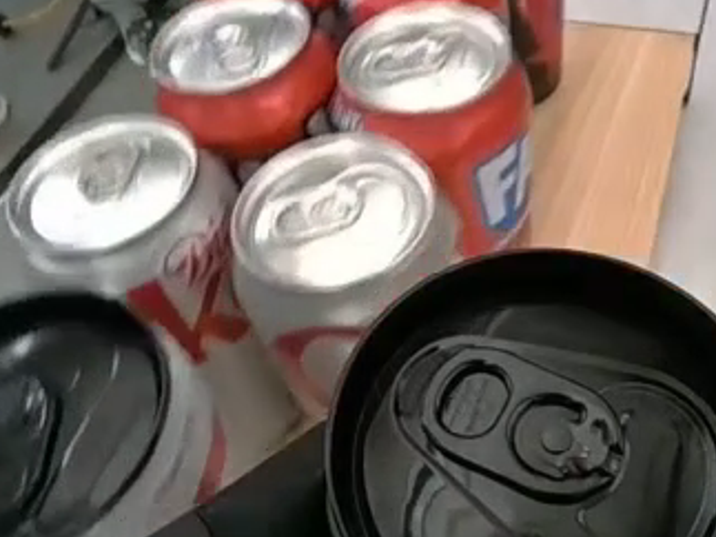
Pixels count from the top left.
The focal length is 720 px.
What's the depth to the spot at pixel (615, 74) in millimetres? Just the number.
388
What's the depth to the spot at pixel (264, 533) in millimetres? Just the number.
70
What's the depth to the spot at pixel (708, 76) in millimetres? Just the number.
439
What's the depth to the spot at pixel (127, 87) in millimetres? Just the number.
2029
